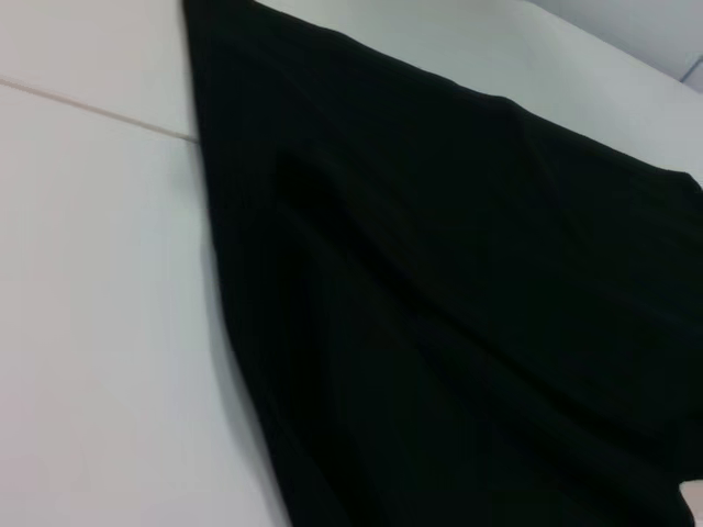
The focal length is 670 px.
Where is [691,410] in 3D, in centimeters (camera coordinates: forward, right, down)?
(35.8, 18.4, 7.6)

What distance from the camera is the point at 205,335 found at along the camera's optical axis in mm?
236

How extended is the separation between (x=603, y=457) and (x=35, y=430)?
21.7 cm

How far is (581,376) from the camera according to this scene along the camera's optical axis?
33.0cm

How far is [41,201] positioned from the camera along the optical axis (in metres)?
0.244

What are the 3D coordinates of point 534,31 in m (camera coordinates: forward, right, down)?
(0.830, 0.233, -0.291)

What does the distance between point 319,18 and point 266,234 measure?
285 millimetres

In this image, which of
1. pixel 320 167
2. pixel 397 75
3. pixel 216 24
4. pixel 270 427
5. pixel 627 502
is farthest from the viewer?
pixel 397 75

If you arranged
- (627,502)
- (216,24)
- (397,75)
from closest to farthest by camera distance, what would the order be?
(627,502)
(216,24)
(397,75)

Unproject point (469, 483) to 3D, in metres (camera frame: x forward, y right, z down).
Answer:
(0.241, 0.045, 0.078)

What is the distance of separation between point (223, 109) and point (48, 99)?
0.282 feet

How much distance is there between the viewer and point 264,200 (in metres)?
0.302

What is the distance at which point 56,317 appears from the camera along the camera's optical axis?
213mm

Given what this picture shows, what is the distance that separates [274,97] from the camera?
379 millimetres

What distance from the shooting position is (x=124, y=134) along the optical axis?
29.4cm

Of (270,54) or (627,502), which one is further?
(270,54)

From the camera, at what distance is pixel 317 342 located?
249 mm

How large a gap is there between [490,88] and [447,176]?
20.1 cm

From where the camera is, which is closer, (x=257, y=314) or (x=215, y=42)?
(x=257, y=314)

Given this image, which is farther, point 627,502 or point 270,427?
point 627,502

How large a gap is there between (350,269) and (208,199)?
69 mm

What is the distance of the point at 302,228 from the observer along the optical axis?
29.1cm

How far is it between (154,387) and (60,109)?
143mm
